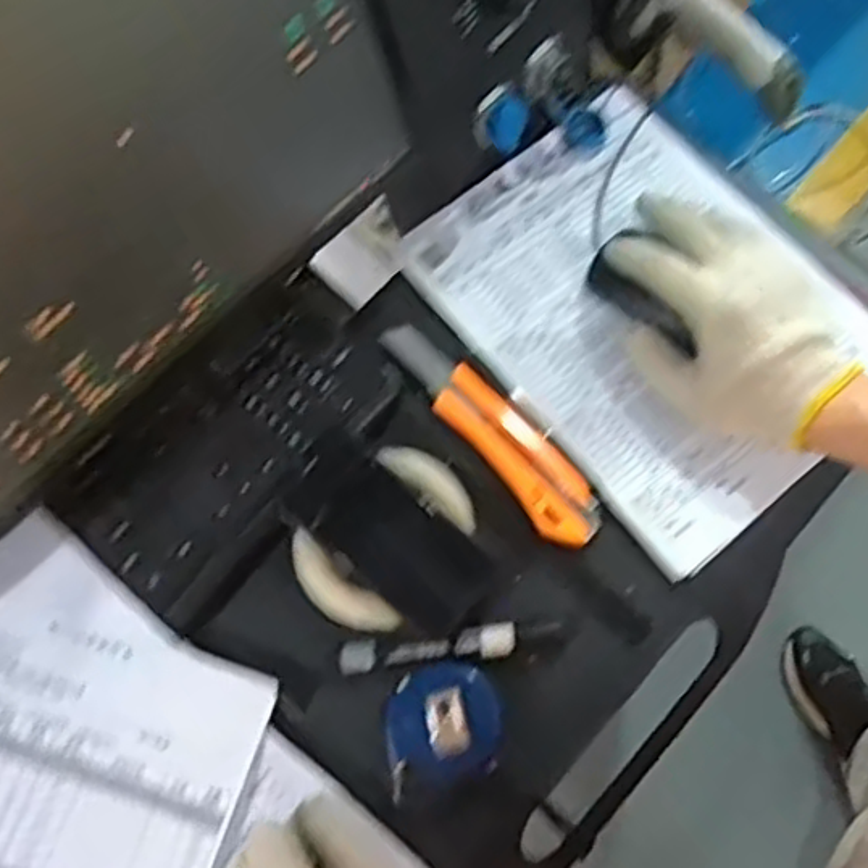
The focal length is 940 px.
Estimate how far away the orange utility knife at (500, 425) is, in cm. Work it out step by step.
Edge pixels: (404, 323), (590, 541)
Real size parallel to the image plane ~ 18.3 cm
Size in the image = sqrt((590 - 404)**2 + (541 - 323)**2) = 287 px
Distance = focal length * real size / size in the image = 940 * 18.3 / 287 = 59.9 cm
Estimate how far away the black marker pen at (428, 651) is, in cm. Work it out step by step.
Edge pixels: (336, 661), (566, 632)
Real size parallel to the image plane ~ 13.9 cm
Size in the image = sqrt((566 - 336)**2 + (661 - 632)**2) = 232 px
Distance = focal length * real size / size in the image = 940 * 13.9 / 232 = 56.3 cm
